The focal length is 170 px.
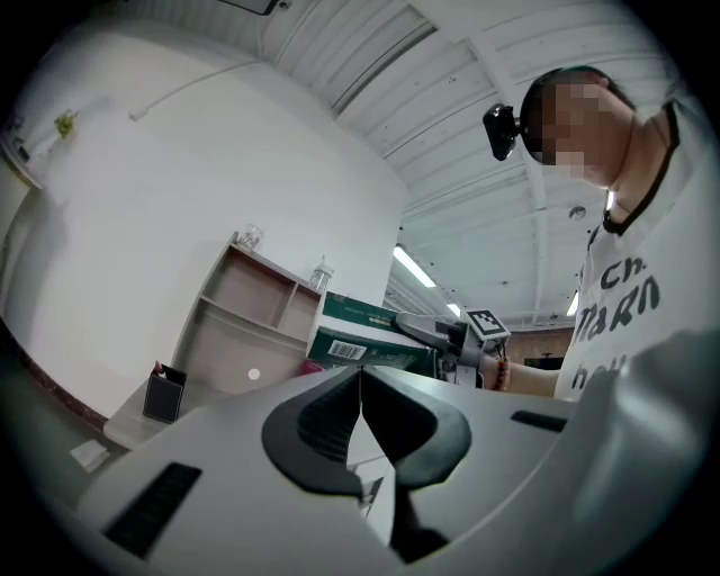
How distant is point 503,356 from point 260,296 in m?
0.831

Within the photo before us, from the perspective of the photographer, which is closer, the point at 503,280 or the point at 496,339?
the point at 496,339

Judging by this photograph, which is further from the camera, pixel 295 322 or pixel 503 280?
pixel 503 280

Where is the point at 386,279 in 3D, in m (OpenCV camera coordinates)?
(0.200, -0.046, 1.271)

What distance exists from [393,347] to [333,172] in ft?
4.091

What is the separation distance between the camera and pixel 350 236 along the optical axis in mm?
1090

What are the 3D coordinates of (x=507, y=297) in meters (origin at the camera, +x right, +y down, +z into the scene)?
(3.269, 0.264, 3.053)

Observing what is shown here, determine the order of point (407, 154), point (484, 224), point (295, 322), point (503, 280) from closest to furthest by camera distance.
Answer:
1. point (295, 322)
2. point (407, 154)
3. point (484, 224)
4. point (503, 280)

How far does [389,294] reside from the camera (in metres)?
4.363

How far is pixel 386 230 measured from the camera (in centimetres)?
135.8

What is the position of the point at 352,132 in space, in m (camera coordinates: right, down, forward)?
(-0.068, -1.445, 1.273)

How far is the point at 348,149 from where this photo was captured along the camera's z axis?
47.11 inches

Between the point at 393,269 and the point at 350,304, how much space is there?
330.0cm

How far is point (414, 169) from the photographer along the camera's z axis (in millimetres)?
1571

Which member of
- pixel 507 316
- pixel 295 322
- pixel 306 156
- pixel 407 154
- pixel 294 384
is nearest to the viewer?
pixel 294 384

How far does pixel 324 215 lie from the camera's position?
3.202 ft

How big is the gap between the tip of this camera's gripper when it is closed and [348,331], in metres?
0.085

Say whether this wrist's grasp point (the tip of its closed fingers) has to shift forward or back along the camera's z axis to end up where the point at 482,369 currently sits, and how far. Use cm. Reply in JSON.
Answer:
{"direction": "forward", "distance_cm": 8.0}

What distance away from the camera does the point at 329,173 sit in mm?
1034

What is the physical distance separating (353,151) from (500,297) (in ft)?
13.004

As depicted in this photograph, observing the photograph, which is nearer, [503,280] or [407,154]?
[407,154]

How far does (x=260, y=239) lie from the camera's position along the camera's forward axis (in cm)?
65.7

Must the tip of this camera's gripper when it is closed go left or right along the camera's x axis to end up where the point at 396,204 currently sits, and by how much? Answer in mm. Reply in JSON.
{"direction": "right", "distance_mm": 347}

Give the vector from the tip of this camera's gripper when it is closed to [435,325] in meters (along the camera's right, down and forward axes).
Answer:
(0.097, 0.002, 0.110)

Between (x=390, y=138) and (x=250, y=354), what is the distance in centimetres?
202.6

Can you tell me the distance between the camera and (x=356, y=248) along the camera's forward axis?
1.110m

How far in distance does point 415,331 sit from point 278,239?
79.4 cm
